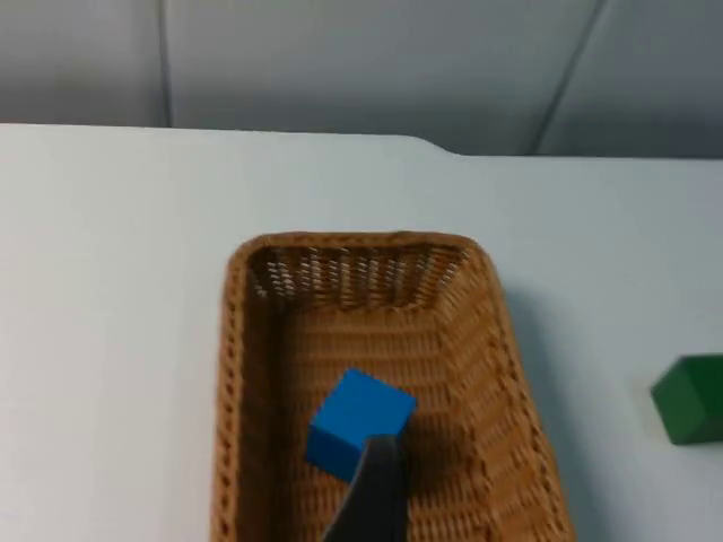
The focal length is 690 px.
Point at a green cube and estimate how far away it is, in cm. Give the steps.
Location: (689, 392)
Edge pixels: (687, 356), (687, 443)
Size in the image = 443 - 356 = 87 px
Actual size ≈ 6.3 cm
Distance = focal length × actual size / size in the image = 690 × 6.3 / 87 = 50.0 cm
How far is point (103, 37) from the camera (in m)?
0.668
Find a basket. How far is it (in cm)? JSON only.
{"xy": [402, 307], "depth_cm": 56.3}
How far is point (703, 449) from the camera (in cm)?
51.8
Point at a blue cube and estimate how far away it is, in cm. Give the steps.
Location: (363, 409)
Edge pixels: (333, 475), (380, 381)
Size in the image = √((380 - 333)² + (475 - 381)²) = 105 px
Actual size ≈ 6.9 cm
Distance = focal length × actual size / size in the image = 690 × 6.9 / 105 = 45.3 cm
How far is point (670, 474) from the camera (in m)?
0.502
